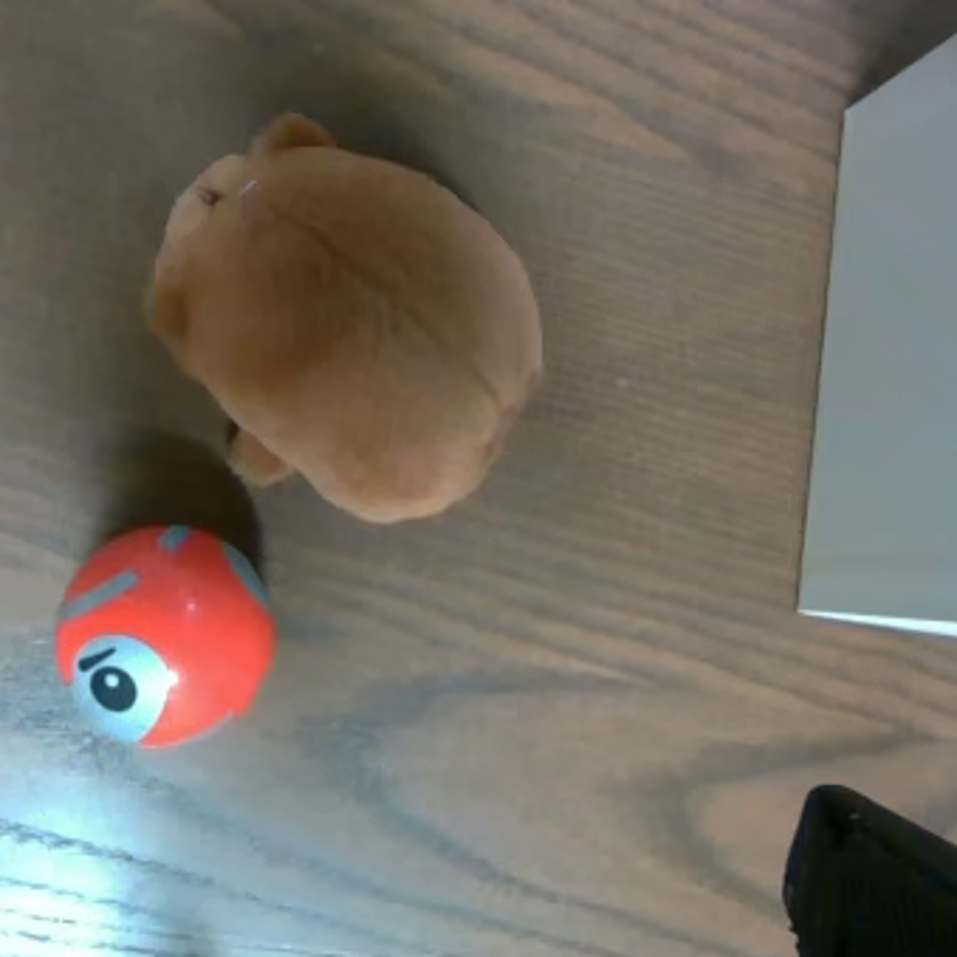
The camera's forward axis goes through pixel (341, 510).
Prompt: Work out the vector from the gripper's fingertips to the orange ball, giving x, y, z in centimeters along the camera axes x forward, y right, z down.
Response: (12.8, -4.3, -0.4)

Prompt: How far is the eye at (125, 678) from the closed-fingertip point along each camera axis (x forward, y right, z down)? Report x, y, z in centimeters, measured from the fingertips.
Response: (12.8, -5.2, 0.8)

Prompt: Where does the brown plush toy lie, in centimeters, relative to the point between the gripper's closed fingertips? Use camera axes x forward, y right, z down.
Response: (12.1, 0.0, -8.4)

